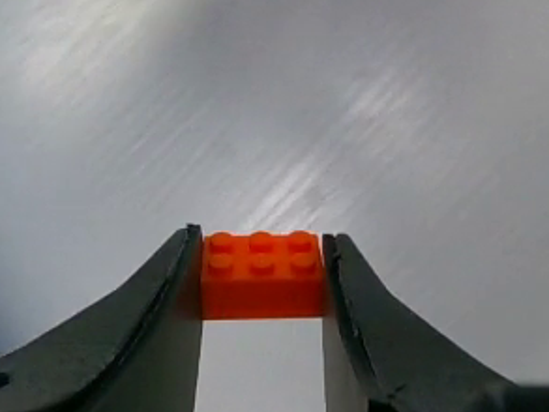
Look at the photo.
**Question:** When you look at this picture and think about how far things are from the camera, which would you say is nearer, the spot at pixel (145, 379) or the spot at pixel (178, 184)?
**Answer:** The spot at pixel (145, 379)

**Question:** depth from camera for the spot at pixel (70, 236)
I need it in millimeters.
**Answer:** 270 mm

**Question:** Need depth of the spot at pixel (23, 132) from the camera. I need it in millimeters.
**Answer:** 254 mm

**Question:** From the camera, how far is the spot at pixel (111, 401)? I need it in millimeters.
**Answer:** 73 mm

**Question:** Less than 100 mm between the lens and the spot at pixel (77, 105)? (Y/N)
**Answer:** N

